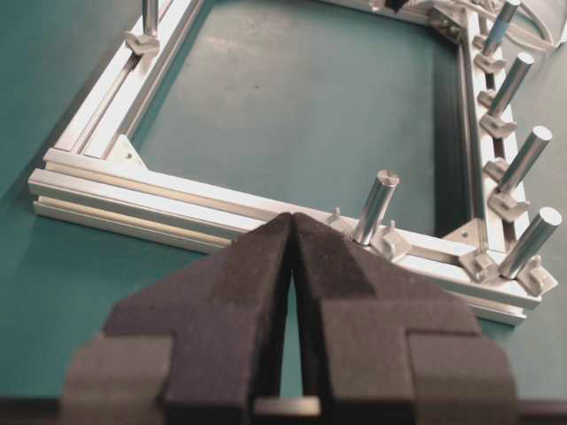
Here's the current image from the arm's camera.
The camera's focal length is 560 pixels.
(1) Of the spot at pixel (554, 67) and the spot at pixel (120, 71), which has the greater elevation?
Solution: the spot at pixel (120, 71)
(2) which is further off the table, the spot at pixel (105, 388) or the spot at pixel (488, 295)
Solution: the spot at pixel (105, 388)
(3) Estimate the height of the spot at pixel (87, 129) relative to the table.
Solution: about 22 mm
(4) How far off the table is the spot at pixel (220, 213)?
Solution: about 26 mm
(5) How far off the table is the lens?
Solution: about 281 mm
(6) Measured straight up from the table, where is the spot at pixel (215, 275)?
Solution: about 212 mm
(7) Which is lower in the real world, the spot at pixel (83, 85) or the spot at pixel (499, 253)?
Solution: the spot at pixel (83, 85)
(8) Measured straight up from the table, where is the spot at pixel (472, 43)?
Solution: about 29 mm
